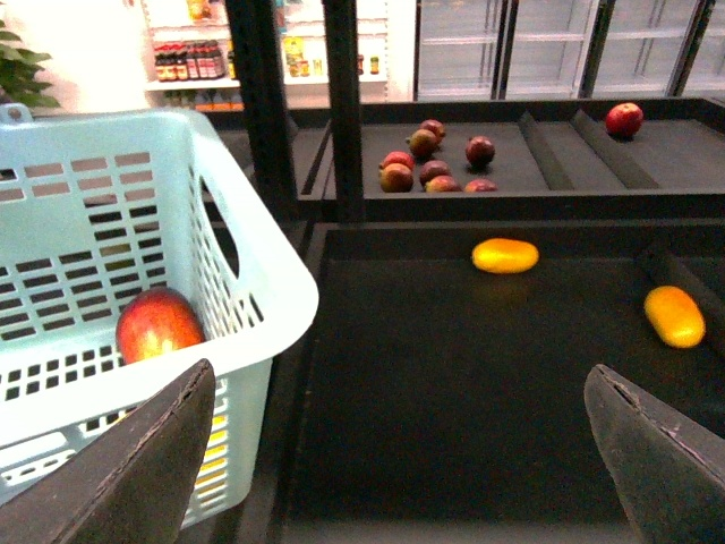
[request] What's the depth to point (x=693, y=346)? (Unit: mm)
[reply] 661 millimetres
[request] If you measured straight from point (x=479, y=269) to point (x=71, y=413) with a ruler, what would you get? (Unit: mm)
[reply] 766 millimetres
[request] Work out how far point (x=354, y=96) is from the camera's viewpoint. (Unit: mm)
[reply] 715 millimetres
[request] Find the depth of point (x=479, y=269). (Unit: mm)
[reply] 843 millimetres
